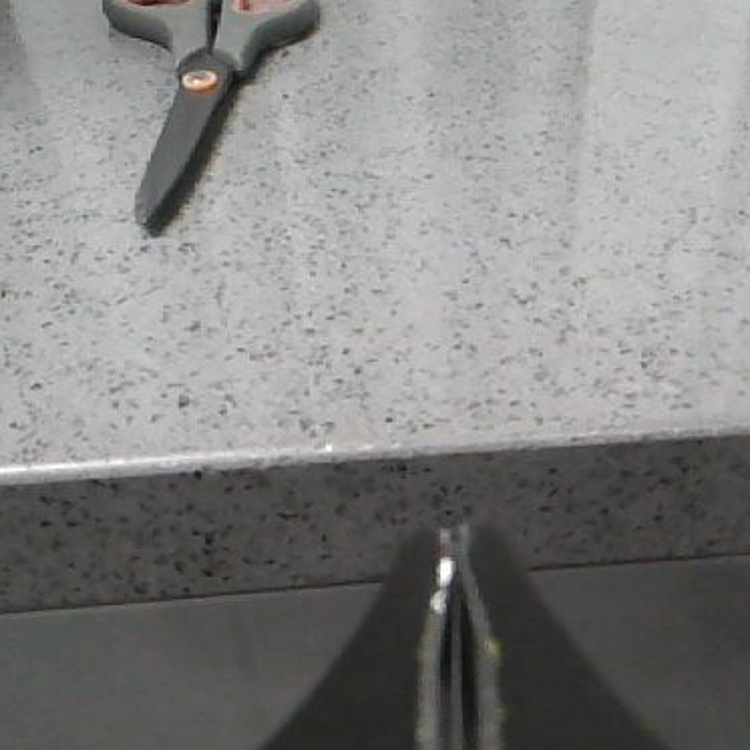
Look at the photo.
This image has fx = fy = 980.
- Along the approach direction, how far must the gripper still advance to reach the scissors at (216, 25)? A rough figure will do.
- 290 mm
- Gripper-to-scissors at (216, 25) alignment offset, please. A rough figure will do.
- left by 86 mm; up by 48 mm
